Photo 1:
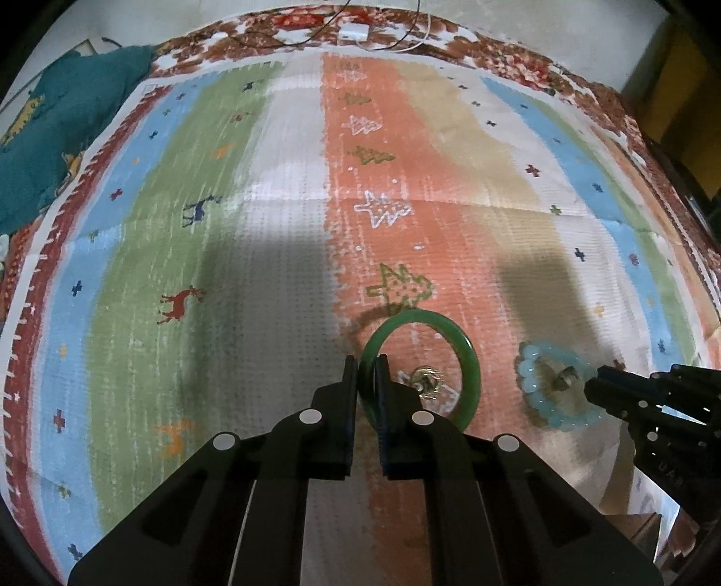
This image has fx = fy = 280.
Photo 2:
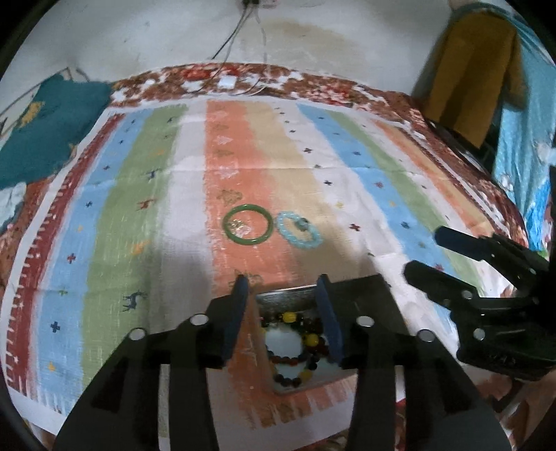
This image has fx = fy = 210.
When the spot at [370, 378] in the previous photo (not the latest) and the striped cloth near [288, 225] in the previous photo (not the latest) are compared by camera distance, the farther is the striped cloth near [288, 225] in the previous photo (not the latest).
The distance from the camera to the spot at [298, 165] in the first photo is 21 centimetres.
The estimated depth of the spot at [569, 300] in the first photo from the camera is 19 centimetres.
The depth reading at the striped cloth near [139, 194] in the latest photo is 31 centimetres.
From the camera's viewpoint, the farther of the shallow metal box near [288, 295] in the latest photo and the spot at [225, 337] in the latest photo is the shallow metal box near [288, 295] in the latest photo.
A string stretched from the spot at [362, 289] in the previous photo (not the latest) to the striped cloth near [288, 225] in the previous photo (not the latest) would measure 7 centimetres.
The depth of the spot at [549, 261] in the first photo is 20 centimetres.
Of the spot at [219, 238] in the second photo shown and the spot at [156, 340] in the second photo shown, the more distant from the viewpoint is the spot at [219, 238] in the second photo shown.
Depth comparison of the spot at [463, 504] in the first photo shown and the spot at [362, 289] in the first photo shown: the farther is the spot at [362, 289] in the first photo shown.
